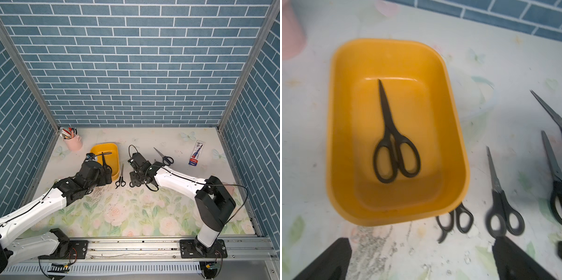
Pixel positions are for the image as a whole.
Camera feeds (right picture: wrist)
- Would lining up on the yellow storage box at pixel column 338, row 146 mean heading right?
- nope
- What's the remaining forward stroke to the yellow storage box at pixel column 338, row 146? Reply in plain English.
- Moving straight along its axis, the tool tip reaches the level of the yellow storage box at pixel column 338, row 146 after 109 mm.
